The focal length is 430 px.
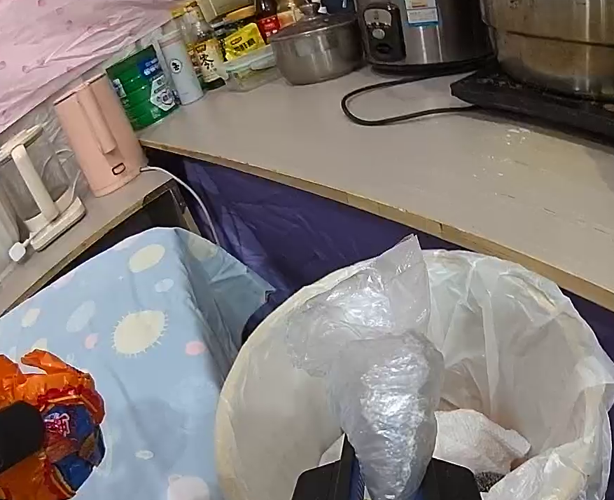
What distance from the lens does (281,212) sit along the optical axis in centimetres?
74.1

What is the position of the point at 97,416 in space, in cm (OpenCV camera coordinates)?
(-9.0, 6.4, 15.6)

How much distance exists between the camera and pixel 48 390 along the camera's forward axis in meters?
0.136

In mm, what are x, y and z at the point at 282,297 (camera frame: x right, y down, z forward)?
(-53, 100, 926)

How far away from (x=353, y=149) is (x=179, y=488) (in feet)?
1.310

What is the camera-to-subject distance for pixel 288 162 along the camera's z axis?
1.731 ft

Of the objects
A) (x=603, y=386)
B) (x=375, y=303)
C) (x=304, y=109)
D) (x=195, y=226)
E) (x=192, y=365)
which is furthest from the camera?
(x=195, y=226)

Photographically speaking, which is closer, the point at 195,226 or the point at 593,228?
the point at 593,228

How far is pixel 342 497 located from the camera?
77mm

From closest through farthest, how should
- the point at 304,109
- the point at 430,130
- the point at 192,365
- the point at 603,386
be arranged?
the point at 603,386 < the point at 192,365 < the point at 430,130 < the point at 304,109

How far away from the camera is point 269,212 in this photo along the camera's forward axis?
0.770m

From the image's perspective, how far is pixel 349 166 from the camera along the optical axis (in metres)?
0.471

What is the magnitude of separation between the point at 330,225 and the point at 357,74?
333 millimetres

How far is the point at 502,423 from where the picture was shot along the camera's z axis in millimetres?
352

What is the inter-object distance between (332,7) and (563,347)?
1.119 m

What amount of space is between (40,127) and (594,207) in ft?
3.124

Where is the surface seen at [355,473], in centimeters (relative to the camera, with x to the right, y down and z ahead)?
(0.9, 4.7, 8.2)

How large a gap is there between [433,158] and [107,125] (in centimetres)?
67.1

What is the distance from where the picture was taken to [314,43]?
2.471ft

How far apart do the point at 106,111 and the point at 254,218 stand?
39.3 cm

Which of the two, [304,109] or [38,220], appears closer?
[304,109]

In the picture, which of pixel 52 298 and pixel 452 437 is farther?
pixel 52 298

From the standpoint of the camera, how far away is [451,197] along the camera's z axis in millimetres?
372
